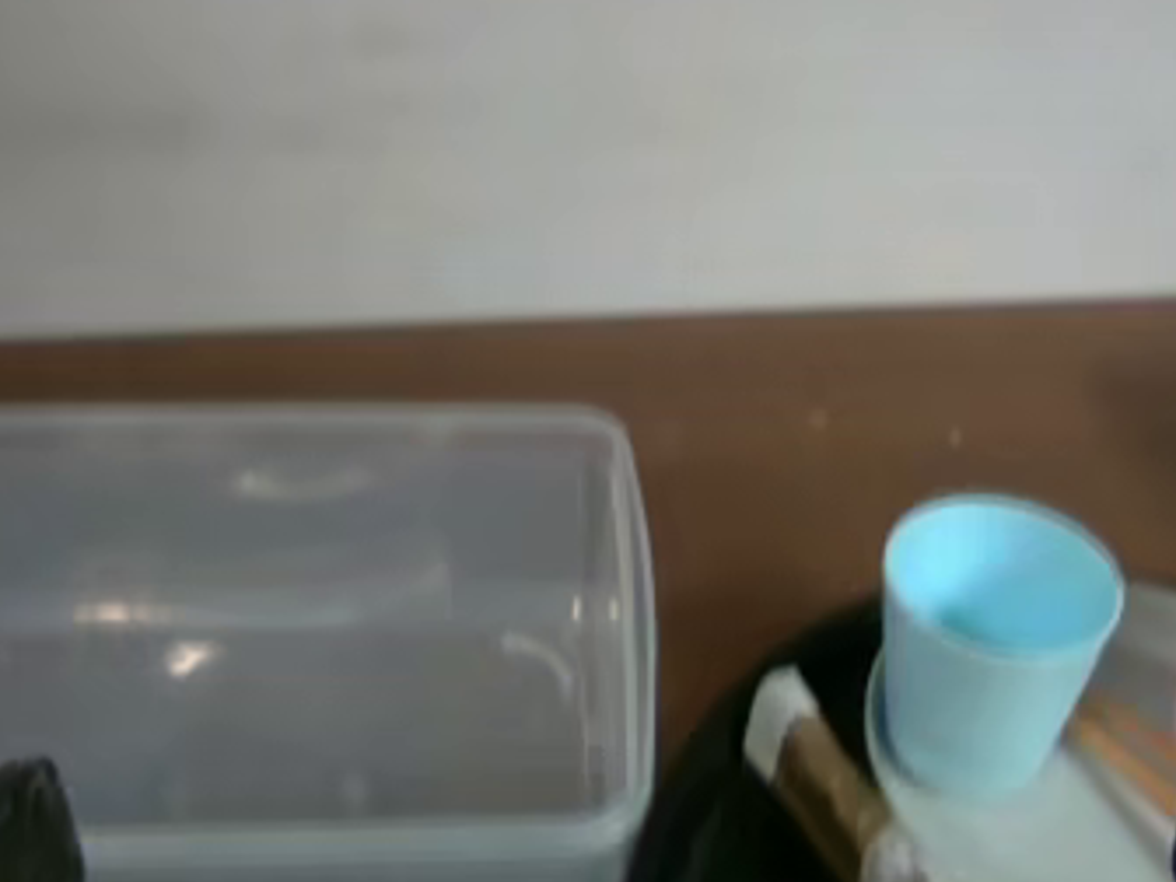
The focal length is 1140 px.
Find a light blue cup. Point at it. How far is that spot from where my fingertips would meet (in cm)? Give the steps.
Where the fingertips would meet: at (624, 815), depth ≈ 9.5 cm
Light blue cup: at (1002, 582), depth ≈ 41.0 cm
Ahead = object depth - fingertip depth = 41.0 - 9.5 = 31.5 cm
Right of the fingertips ≈ 13.3 cm
Down from the fingertips ≈ 2.8 cm
Total distance = √(ahead² + right² + down²) = √(31.5² + 13.3² + 2.8²) = 34.3 cm
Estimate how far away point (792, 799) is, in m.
0.387
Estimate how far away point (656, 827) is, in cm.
38.0
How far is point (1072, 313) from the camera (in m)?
0.725
